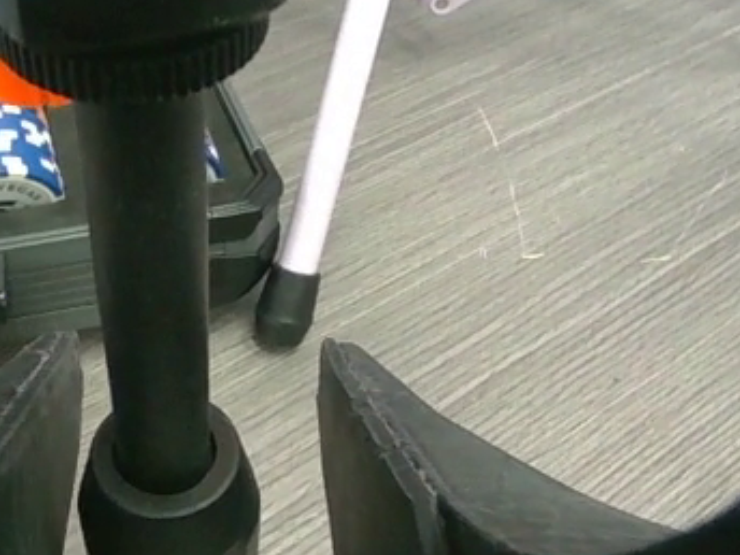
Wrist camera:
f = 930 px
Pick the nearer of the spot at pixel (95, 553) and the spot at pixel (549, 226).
The spot at pixel (95, 553) sits closer.

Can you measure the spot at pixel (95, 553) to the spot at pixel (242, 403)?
About 19.0 centimeters apart.

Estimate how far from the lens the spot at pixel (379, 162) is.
Its depth is about 39.9 centimeters.

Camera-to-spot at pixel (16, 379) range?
The spot at pixel (16, 379) sits about 11.6 centimeters away.

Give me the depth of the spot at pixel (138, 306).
It's about 8.8 centimeters away.

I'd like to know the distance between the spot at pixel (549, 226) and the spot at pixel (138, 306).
Estimated: 31.1 centimeters.

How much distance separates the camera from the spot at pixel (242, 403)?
That's 30.3 centimeters.

